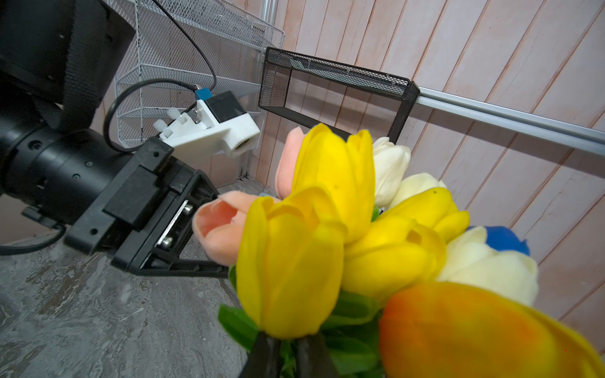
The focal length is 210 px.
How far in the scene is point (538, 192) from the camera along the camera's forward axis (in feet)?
1.289

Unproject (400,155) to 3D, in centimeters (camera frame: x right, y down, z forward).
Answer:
(7.1, -1.8, 13.5)

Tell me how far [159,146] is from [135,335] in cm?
31.1

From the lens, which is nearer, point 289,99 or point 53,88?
point 53,88

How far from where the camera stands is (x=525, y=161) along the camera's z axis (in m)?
0.395

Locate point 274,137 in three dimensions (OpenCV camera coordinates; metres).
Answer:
(-0.056, -0.159, 0.741)

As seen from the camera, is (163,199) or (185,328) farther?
(185,328)

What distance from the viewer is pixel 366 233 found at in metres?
0.082

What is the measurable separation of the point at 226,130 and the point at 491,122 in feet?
1.534

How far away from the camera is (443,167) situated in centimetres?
47.1

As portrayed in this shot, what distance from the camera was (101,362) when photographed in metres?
0.265

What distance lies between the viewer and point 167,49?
1.567 ft

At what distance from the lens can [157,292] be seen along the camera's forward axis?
0.354 metres

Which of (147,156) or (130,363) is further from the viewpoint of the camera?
(130,363)

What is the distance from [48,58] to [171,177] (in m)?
0.084

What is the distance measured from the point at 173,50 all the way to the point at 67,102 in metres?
0.473

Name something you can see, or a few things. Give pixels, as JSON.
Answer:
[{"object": "blue tulip", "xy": [504, 239]}]

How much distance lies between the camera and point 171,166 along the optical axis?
0.141 m
